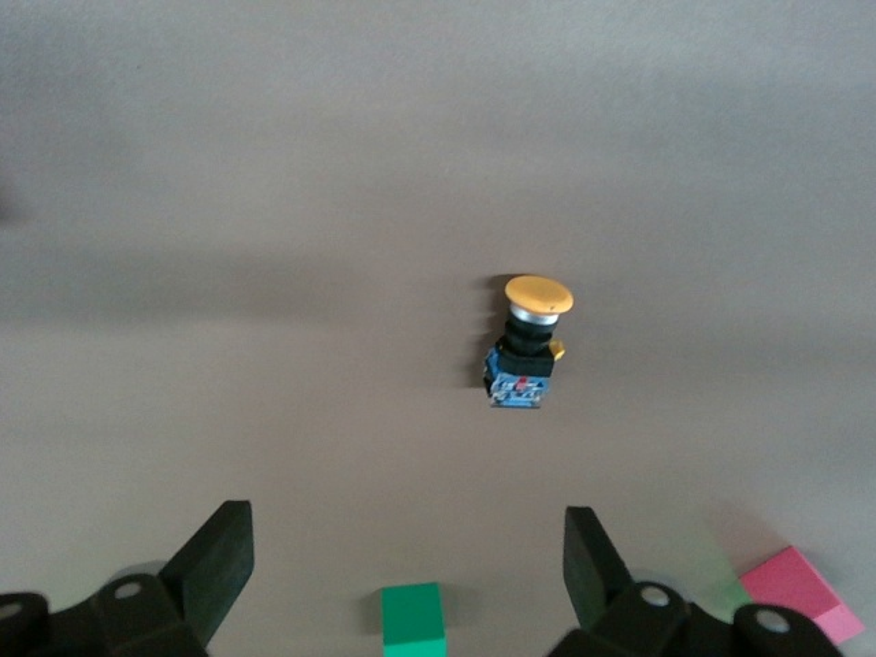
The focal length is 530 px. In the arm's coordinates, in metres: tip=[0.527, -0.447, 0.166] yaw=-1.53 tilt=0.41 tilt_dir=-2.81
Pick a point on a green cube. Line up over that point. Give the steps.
Green cube: at (412, 608)
Going straight down, the gripper lands at: (387, 308)
Error right in the image ~ 0.002 m
Error up in the image ~ -0.260 m
Image right, in the arm's axes = (cos(yaw), sin(yaw)) = (cos(-1.53), sin(-1.53)) = (0.041, -0.999)
Image up, in the arm's axes = (-sin(yaw), cos(yaw)) = (0.999, 0.041)
Move = error right * image right + error up * image up = 0.002 * (0.041, -0.999) + (-0.260) * (0.999, 0.041) = (-0.260, -0.013) m
New position = tip + move = (0.527, -0.447) + (-0.260, -0.013) = (0.267, -0.460) m
Length of the move = sqrt((-0.260)**2 + (-0.013)**2) = 0.260 m
Lined up before the move (within 0.02 m)? 0.260 >= 0.02, so no
